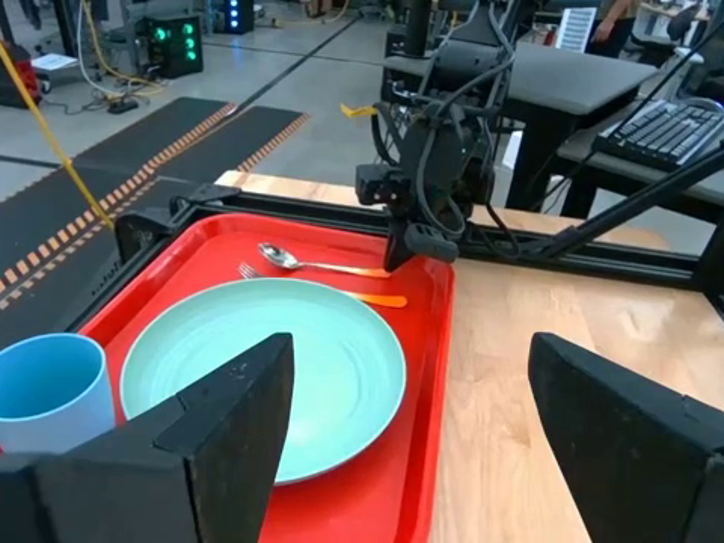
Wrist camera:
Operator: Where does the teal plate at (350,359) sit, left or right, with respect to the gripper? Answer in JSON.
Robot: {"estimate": "left"}
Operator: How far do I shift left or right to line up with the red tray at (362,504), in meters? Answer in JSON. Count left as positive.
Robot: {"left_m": 0.016}
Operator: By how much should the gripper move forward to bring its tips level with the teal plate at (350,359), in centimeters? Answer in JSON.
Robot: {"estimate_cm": 33.4}
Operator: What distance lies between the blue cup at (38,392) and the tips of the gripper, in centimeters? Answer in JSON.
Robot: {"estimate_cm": 35.3}
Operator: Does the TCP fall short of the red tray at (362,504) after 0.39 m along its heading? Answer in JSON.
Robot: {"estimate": false}
